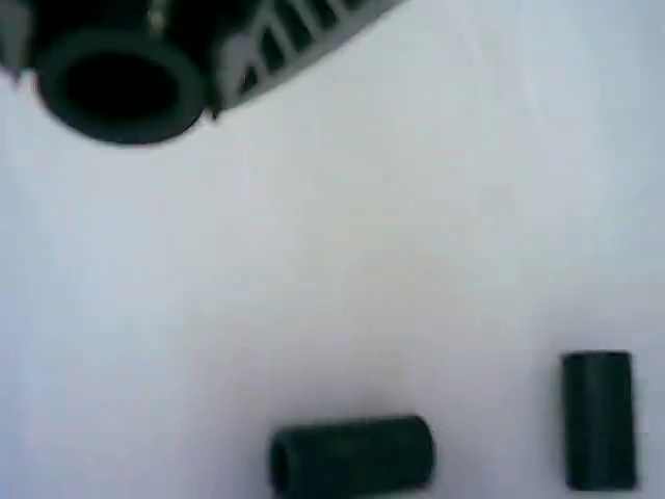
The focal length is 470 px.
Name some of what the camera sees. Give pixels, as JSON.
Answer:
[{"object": "black sleeve", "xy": [123, 88]}]

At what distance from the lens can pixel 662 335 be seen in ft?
0.75

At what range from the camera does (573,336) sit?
9.32 inches
